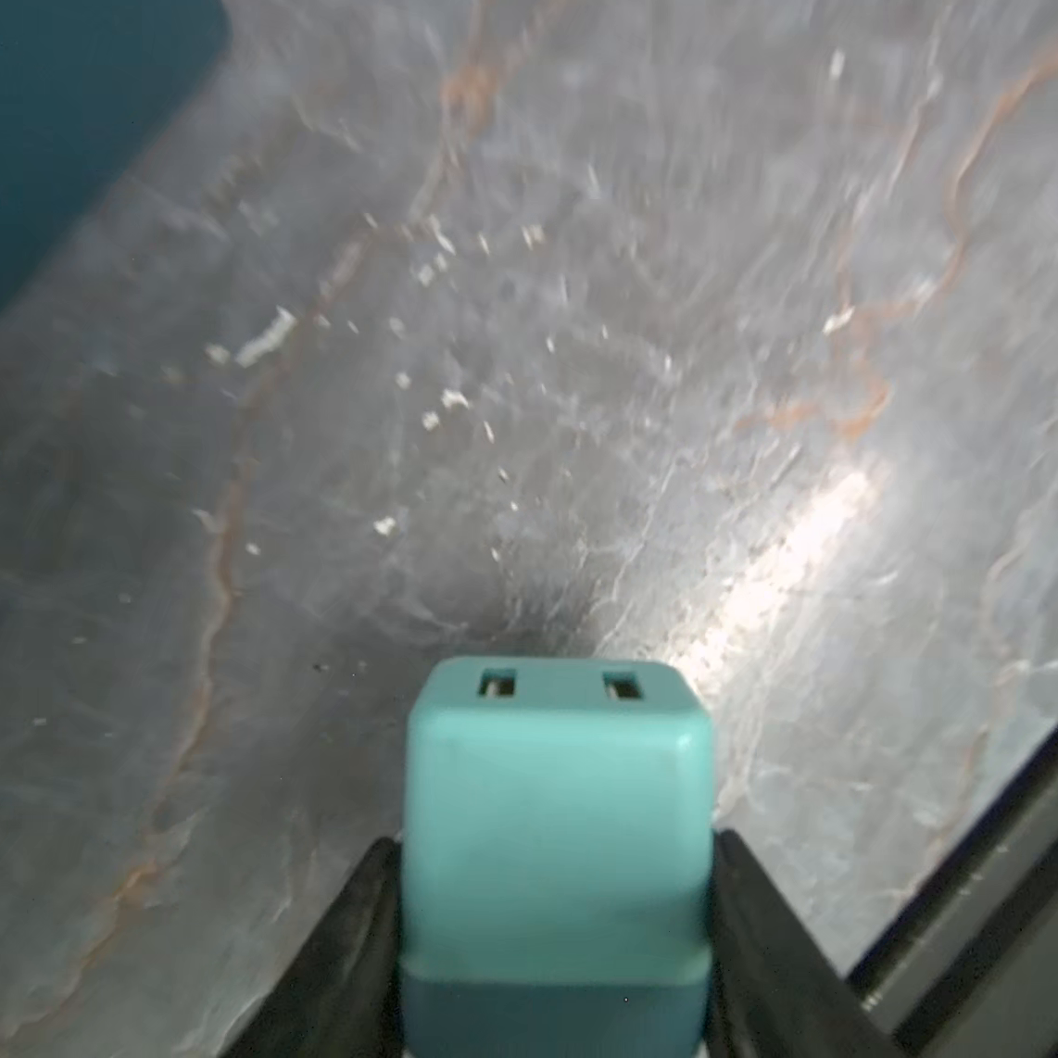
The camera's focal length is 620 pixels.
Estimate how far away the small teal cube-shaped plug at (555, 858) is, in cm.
7.9
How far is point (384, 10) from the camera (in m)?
0.124
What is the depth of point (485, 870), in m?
0.077
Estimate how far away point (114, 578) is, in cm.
12.2
